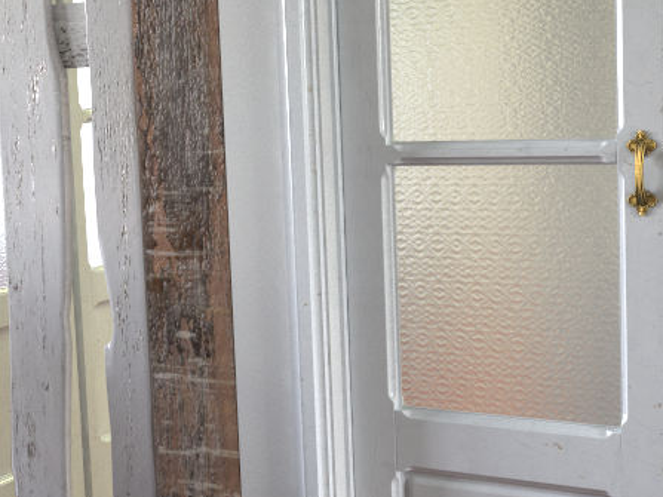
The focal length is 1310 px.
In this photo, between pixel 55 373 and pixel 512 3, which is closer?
pixel 512 3

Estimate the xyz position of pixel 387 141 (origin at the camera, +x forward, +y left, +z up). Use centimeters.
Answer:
(210, -9, 17)

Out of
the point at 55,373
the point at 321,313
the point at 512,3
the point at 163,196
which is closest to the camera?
the point at 512,3

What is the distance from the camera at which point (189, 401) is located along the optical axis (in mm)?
2293

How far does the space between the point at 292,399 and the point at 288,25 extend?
612 mm

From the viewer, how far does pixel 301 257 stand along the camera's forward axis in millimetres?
2116

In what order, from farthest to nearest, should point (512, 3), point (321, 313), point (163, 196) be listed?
1. point (163, 196)
2. point (321, 313)
3. point (512, 3)

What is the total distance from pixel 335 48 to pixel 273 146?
0.19m

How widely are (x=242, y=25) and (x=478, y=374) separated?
68 cm

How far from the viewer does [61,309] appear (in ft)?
8.09

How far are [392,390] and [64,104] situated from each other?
81 cm

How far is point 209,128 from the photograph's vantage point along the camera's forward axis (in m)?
2.20

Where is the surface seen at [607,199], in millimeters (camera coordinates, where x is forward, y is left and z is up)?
(1953, -404, 72)

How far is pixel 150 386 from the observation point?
93.9 inches

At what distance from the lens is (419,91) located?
6.81ft

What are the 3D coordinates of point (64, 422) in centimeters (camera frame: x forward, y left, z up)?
(250, 51, -33)

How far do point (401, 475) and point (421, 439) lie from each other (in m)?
0.08

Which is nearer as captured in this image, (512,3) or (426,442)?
(512,3)

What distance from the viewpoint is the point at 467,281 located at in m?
2.08

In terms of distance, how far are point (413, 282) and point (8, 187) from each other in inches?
33.6

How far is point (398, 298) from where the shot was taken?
214 cm

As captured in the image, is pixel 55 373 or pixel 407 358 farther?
pixel 55 373

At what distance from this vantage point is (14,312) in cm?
252
